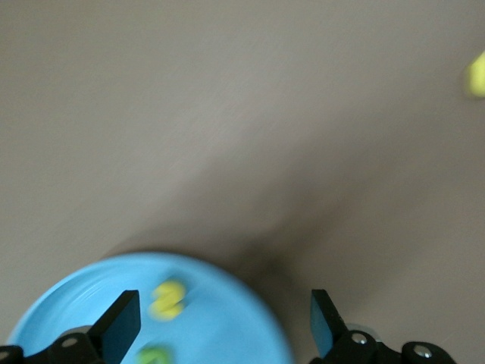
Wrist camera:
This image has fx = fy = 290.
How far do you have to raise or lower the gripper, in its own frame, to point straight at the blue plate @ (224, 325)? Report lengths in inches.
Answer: 1.8 down
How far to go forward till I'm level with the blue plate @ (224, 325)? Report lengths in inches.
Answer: 1.9
